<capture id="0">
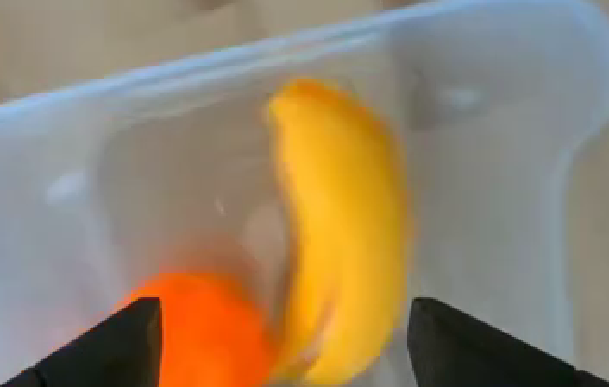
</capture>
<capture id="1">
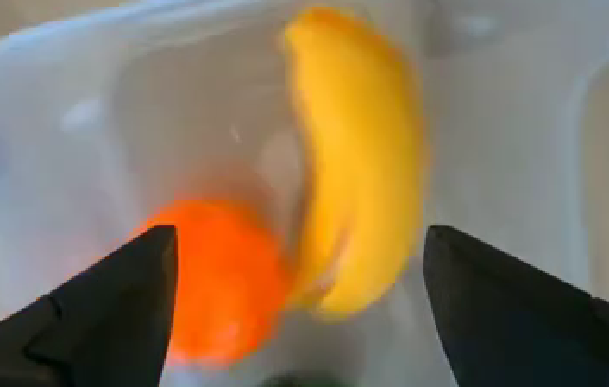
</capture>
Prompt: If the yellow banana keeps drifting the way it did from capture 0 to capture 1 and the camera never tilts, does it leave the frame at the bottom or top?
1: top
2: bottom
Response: 1

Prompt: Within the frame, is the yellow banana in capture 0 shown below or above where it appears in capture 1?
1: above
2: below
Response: 2

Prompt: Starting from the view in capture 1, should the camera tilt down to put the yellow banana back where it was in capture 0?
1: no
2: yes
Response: 1

